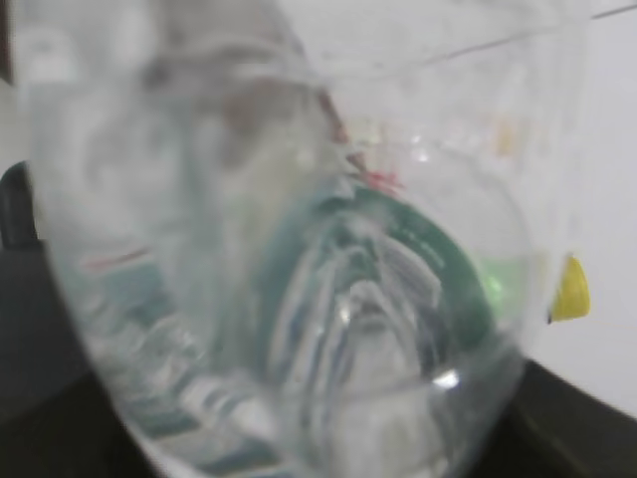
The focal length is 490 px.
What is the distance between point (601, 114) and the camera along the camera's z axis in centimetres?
28.2

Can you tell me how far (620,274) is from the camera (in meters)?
0.279

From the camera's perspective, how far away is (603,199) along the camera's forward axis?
0.284m

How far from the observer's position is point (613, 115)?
0.278 m

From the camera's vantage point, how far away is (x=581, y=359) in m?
0.293
